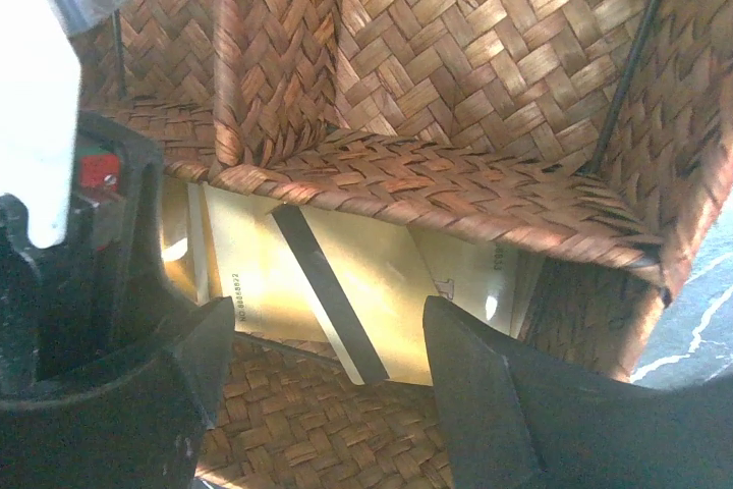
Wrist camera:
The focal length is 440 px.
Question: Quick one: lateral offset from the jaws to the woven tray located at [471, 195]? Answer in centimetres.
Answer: Right by 4.5 cm

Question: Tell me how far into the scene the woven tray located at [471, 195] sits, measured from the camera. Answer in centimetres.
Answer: 11.9 cm

